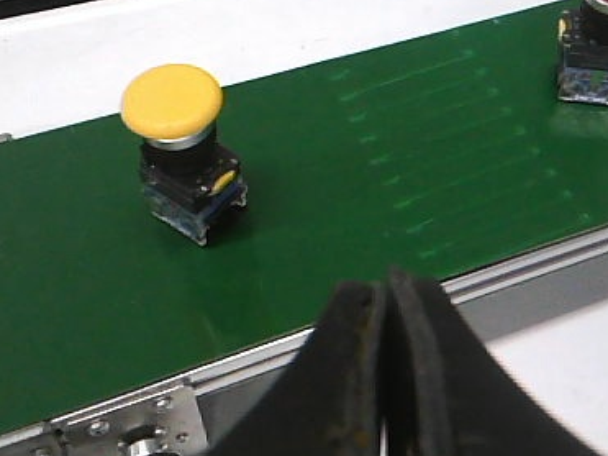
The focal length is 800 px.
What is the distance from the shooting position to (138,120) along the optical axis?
303 millimetres

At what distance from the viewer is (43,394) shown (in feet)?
1.076

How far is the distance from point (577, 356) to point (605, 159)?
0.098m

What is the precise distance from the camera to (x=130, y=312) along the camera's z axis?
13.62 inches

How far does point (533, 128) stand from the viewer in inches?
15.30

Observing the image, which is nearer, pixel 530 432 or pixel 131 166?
pixel 530 432

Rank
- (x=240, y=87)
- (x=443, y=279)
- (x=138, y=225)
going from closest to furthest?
(x=443, y=279)
(x=138, y=225)
(x=240, y=87)

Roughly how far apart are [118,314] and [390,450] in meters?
0.248

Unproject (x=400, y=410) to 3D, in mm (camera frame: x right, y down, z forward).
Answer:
(13, 24, 107)

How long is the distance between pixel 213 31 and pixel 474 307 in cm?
28.3

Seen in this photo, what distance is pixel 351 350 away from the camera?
97 millimetres

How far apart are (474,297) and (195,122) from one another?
148mm

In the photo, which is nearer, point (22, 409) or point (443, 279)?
point (22, 409)

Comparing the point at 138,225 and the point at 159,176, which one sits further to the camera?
the point at 138,225

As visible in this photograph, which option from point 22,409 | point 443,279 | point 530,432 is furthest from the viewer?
point 443,279

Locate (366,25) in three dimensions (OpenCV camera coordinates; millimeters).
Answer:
(42, -139, 543)

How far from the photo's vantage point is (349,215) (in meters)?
0.367

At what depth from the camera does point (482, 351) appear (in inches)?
3.73

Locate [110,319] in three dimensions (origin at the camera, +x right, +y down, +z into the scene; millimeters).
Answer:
(-78, 36, 345)

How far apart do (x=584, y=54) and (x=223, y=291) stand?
20.0 cm

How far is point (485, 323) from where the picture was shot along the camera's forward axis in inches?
15.18

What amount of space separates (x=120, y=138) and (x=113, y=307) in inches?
3.71

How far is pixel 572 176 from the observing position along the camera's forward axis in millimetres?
370
